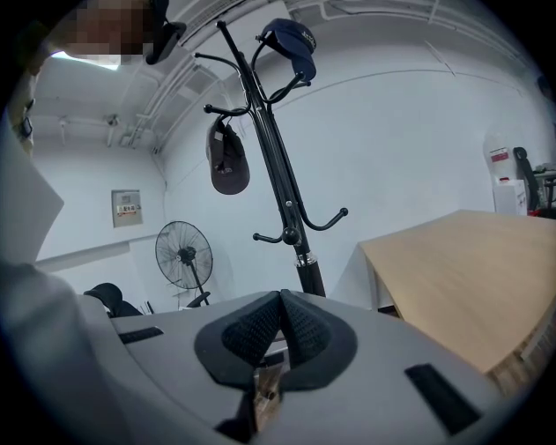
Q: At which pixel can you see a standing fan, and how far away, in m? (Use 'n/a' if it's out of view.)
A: 184,255, 1.385 meters
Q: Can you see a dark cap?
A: yes
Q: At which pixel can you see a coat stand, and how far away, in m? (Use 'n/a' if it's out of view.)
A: 278,174, 0.287 meters
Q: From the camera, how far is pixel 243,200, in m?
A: 1.394
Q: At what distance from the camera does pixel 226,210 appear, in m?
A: 1.491
